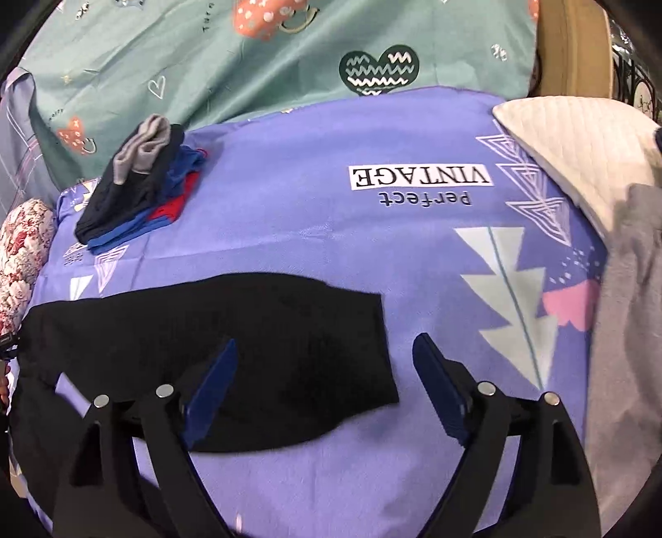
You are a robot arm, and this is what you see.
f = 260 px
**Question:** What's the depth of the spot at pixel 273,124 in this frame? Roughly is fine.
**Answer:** 34 cm

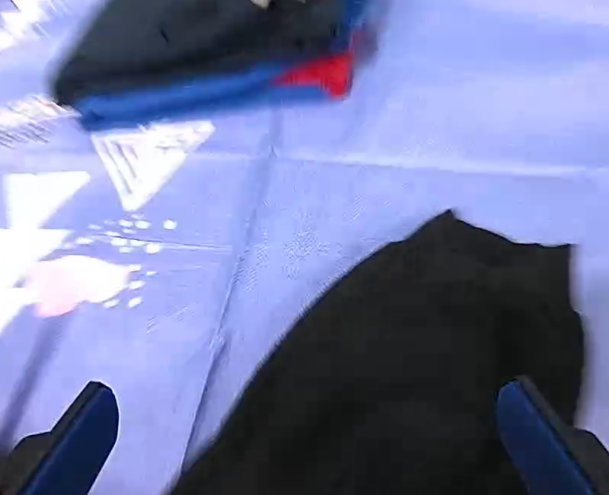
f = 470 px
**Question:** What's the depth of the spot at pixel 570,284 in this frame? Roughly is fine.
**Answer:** 23 cm

